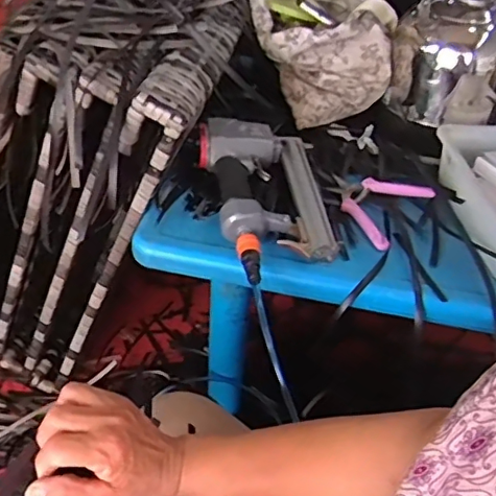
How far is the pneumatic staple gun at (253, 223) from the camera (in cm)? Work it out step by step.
Edge pixels: (203, 123), (332, 260)
Physical size across the line of sight: about 23.7 cm
Apparent size = sqrt((332 - 203)^2 + (260 - 123)^2) = 188 px
Focal length: about 590 px
Distance from the camera = focal length * physical size / apparent size = 590 * 23.7 / 188 = 74.4 cm
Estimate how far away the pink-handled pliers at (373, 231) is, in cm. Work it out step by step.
Edge pixels: (332, 190), (434, 190)
Physical size across the line of sight: about 13.5 cm
Apparent size = 434 - 332 = 102 px
Distance from the camera = focal length * physical size / apparent size = 590 * 13.5 / 102 = 78.1 cm
